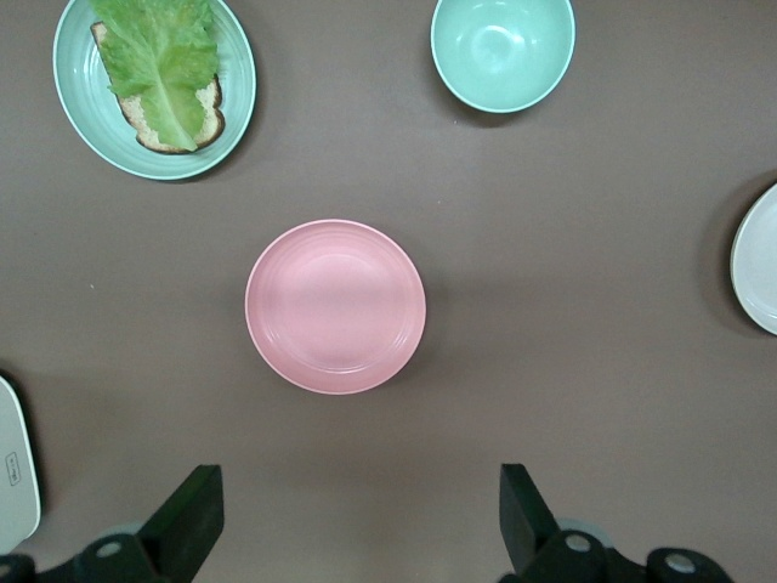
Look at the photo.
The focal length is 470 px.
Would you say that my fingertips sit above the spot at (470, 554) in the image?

Yes.

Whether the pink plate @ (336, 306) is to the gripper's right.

No

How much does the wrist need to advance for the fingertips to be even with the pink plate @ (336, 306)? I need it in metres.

Approx. 0.379 metres.

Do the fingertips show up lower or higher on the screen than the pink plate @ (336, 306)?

Lower.

